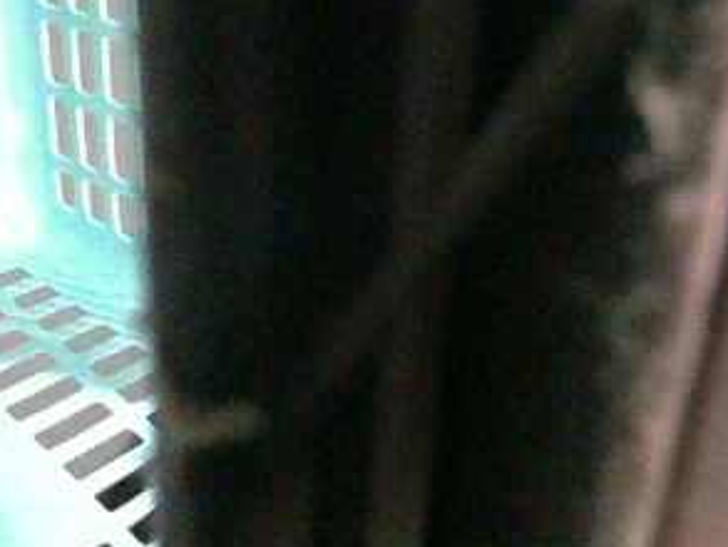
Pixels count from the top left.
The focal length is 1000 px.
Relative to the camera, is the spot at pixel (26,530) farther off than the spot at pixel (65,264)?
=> no
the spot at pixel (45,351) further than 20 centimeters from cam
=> yes
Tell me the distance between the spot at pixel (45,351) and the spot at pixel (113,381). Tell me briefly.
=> Approximately 2.6 centimeters.
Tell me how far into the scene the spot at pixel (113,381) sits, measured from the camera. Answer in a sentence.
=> It's about 29.3 centimeters away.
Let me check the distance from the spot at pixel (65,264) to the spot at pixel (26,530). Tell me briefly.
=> ~11.5 centimeters
